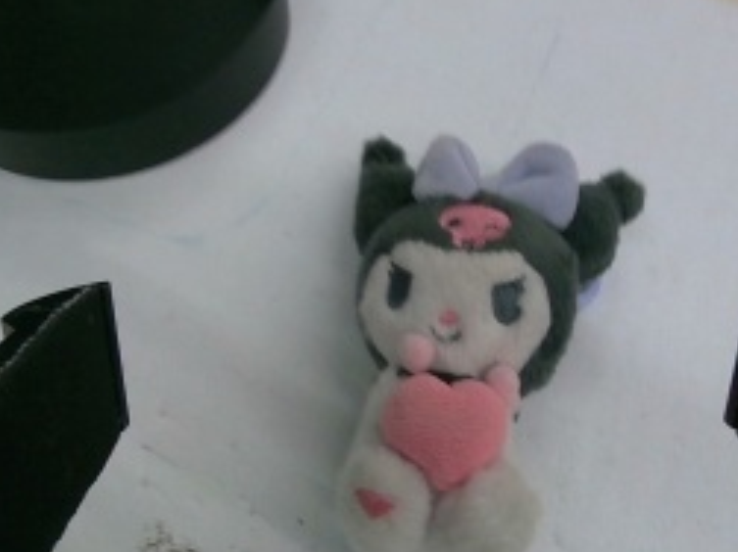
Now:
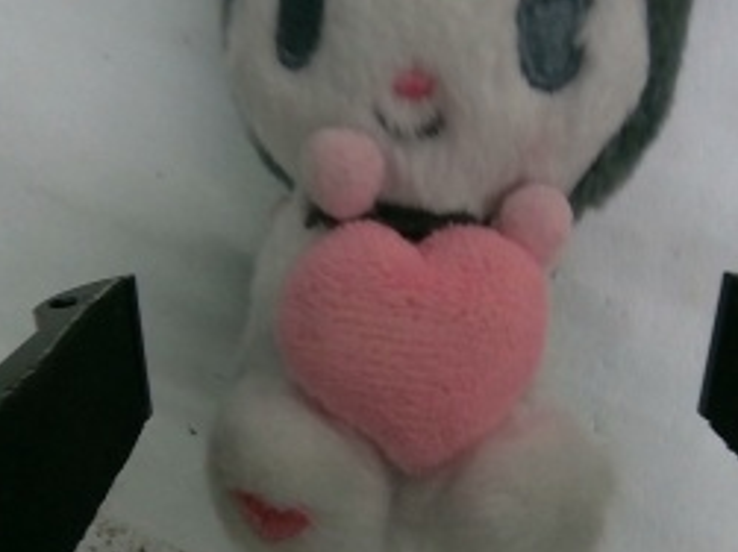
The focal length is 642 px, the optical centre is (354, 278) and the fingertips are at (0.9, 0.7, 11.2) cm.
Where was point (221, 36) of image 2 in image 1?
[357, 293]
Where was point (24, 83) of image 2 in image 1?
[229, 309]
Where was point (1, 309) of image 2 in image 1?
[196, 435]
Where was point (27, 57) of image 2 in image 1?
[232, 295]
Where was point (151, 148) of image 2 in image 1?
[292, 349]
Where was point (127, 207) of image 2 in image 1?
[277, 380]
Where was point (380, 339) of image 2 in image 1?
[431, 418]
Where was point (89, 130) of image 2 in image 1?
[260, 337]
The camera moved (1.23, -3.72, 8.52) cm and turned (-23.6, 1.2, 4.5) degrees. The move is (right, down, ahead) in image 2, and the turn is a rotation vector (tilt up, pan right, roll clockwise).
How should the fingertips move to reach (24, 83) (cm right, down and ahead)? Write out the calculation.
Same point in image 1: (229, 309)
Lens distortion: small
Corrected for the turn = (229, 309) rotated by (23.6, -1.2, -4.5) degrees = (198, 45)
Shift in x = 198 - 24 = 174 px
Pixels from centre = 198 - 354 = -156 px
Depth = (focal length × move right - pixels from centre × move ahead) / shift = (642 × 1.23 - (-156) × 8.52) / 174 = (789.66 - (-1329.12)) / 174 = 2118.78 / 174 = 12.2 cm
Right of the camera = (x - centre x) × depth / focal length = (24 - 354) × 12.2 / 642 = -6.3 cm
Down from the camera = (y - centre y) × depth / focal length = (83 - 278) × 12.2 / 642 = -3.7 cm
Offset = (right, down, depth) - fingertips = (-6.3, -3.7, 12.2) - (0.9, 0.7, 11.2) = (-7.2, -4.4, 1.0) cm
Between the fingers? no
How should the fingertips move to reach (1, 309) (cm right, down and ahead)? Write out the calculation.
Same point in image 1: (196, 435)
Lens distortion: small
Corrected for the turn = (196, 435) rotated by (23.6, -1.2, -4.5) degrees = (187, 179)
Shift in x = 187 - 1 = 186 px
Pixels from centre = 187 - 354 = -167 px
Depth = (focal length × move right - pixels from centre × move ahead) / shift = (642 × 1.23 - (-167) × 8.52) / 186 = (789.66 - (-1422.84)) / 186 = 2212.5 / 186 = 11.9 cm
Right of the camera = (x - centre x) × depth / focal length = (1 - 354) × 11.9 / 642 = -6.5 cm
Down from the camera = (y - centre y) × depth / focal length = (309 - 278) × 11.9 / 642 = 0.6 cm
Offset = (right, down, depth) - fingertips = (-6.5, 0.6, 11.9) - (0.9, 0.7, 11.2) = (-7.4, -0.1, 0.7) cm
Between the fingers? no
